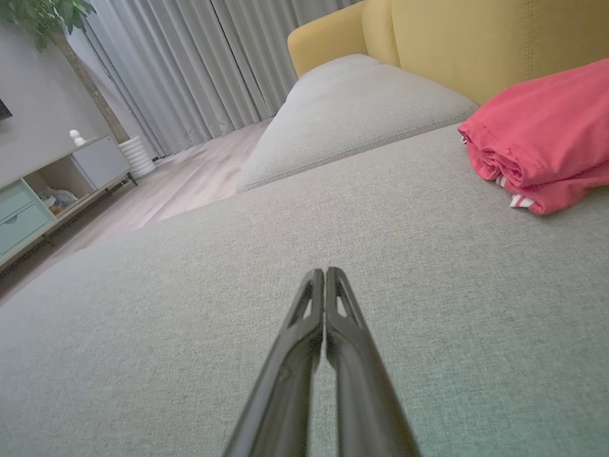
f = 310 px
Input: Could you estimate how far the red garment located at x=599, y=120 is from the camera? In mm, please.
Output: Estimated at 200 mm.
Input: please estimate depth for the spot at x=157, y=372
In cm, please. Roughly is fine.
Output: The camera is 22 cm from the spot at x=157, y=372.
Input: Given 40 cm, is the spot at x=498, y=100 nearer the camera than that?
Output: Yes.
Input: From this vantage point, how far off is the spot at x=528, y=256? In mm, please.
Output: I'd estimate 183 mm.
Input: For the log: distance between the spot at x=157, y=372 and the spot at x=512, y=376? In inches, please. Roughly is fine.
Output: About 9 in.
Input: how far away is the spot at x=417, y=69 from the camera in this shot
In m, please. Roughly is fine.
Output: 1.14 m, roughly.
